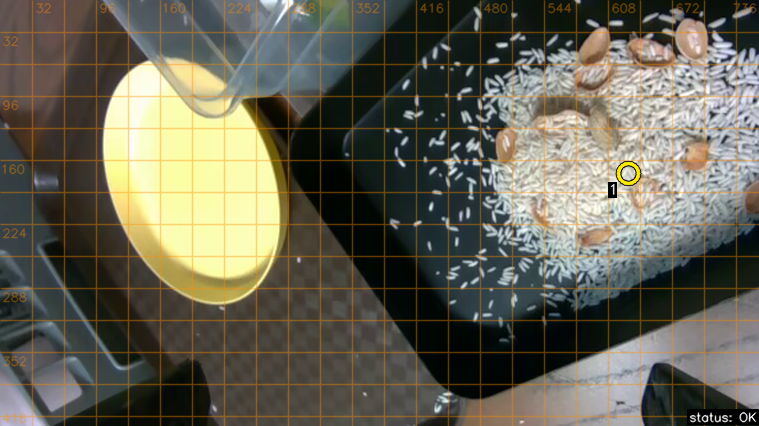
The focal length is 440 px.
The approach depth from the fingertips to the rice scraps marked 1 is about 0.139 m.
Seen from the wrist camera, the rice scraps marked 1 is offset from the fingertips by 0.102 m right.
